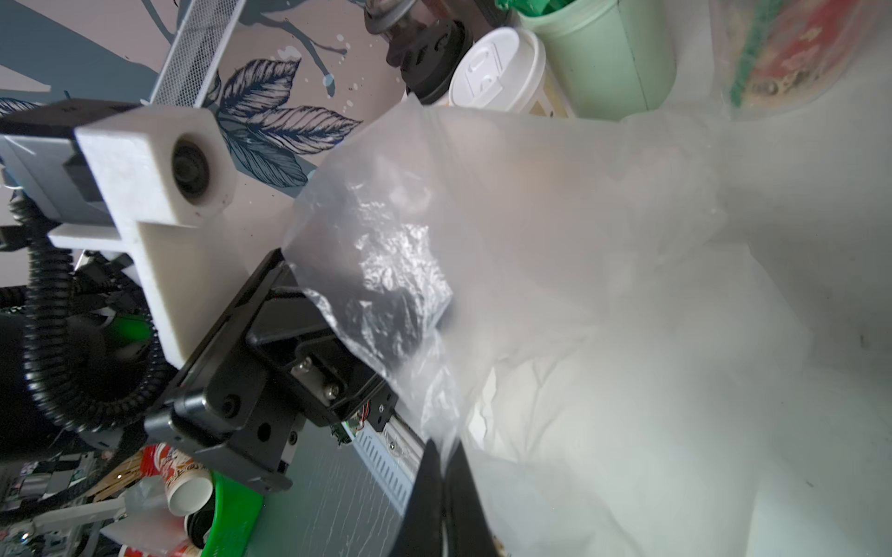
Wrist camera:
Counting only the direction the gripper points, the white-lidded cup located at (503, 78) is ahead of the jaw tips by 21 centimetres.
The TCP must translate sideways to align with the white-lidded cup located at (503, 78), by 4 centimetres right.
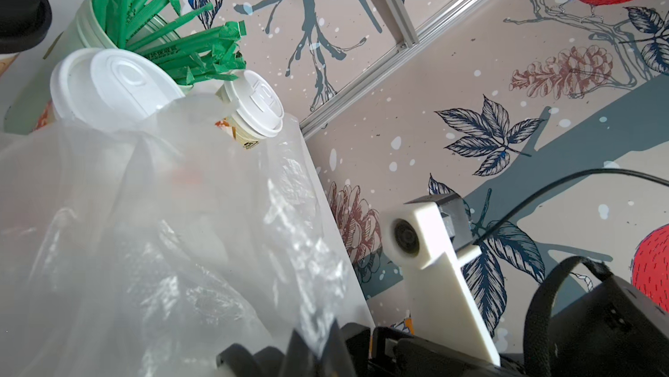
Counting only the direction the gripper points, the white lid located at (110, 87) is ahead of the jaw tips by 11 centimetres.
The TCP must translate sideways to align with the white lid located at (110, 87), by 12 centimetres left.
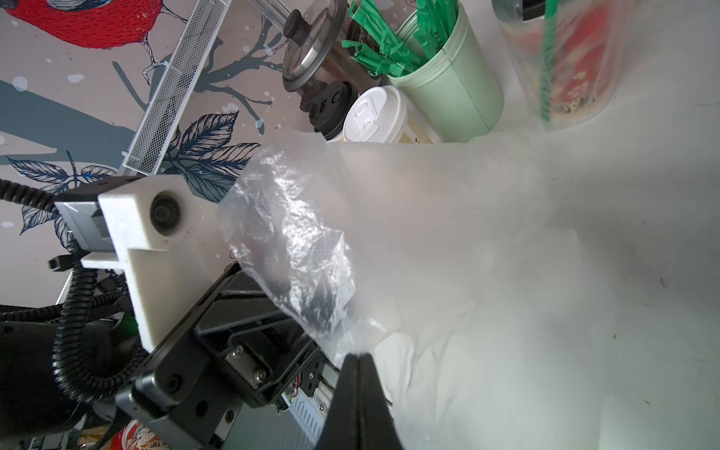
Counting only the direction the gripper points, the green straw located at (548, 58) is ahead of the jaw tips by 19 centimetres.
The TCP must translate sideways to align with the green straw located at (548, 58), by 16 centimetres right.
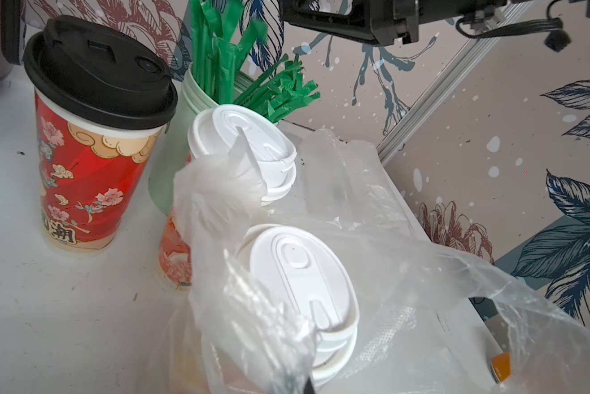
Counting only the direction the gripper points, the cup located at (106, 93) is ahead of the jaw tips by 13 centimetres.
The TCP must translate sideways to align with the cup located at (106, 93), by 11 centimetres left.
